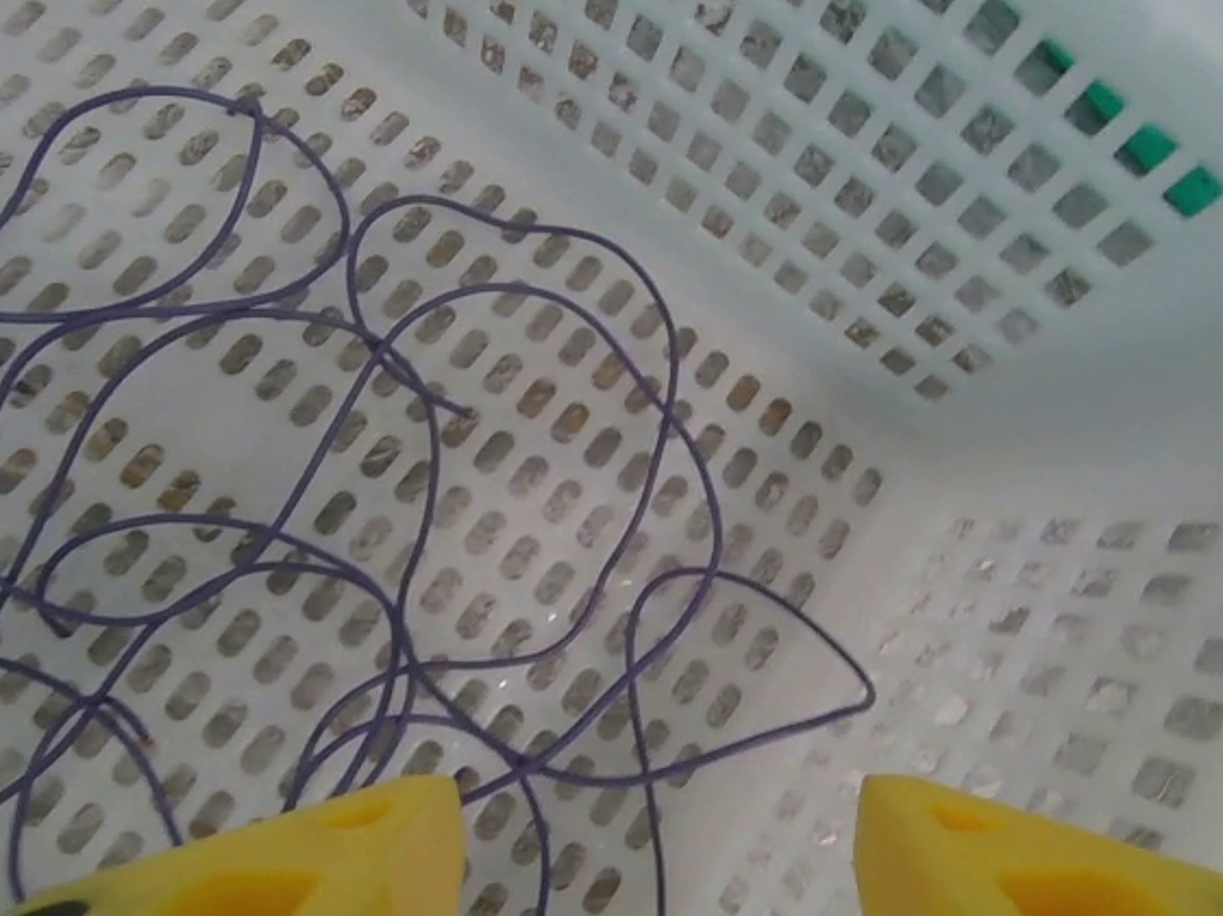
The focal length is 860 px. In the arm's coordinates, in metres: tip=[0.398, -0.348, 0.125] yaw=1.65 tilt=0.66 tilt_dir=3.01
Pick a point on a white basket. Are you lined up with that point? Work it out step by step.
White basket: pixel (1158, 305)
Going straight down, the gripper lands at: (587, 747)
Error right in the picture ≈ 0.092 m
Error up in the picture ≈ 0.077 m
Picture right, in the arm's axes = (cos(yaw), sin(yaw)) = (cos(1.65), sin(1.65)) = (-0.079, 0.997)
Picture up, in the arm's axes = (-sin(yaw), cos(yaw)) = (-0.997, -0.079)
Move = error right × picture right + error up × picture up = 0.092 × (-0.079, 0.997) + 0.077 × (-0.997, -0.079) = (-0.084, 0.086) m
New position = tip + move = (0.398, -0.348) + (-0.084, 0.086) = (0.314, -0.262) m
Length of the move = √((-0.084)² + 0.086²) = 0.120 m
Lined up (within 0.02 m)? 0.120 ≥ 0.02, so no
